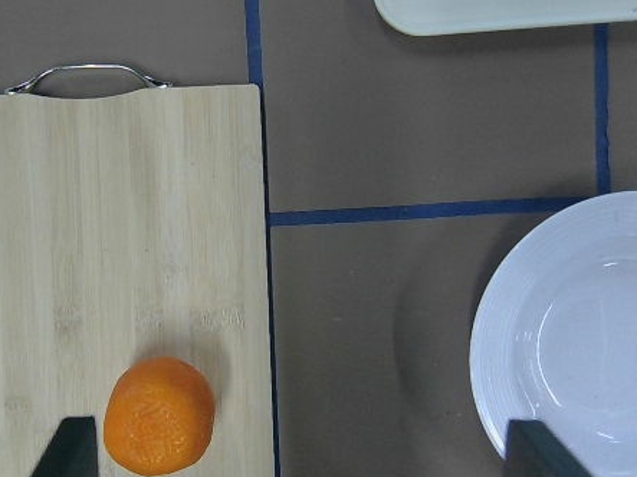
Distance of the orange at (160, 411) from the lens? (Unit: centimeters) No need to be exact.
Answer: I'd say 41 centimeters.
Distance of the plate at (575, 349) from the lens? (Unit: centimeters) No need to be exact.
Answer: I'd say 47 centimeters.
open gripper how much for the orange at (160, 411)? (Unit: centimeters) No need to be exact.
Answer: 7 centimeters or so.
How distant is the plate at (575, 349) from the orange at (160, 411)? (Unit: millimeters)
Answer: The distance is about 294 millimeters.
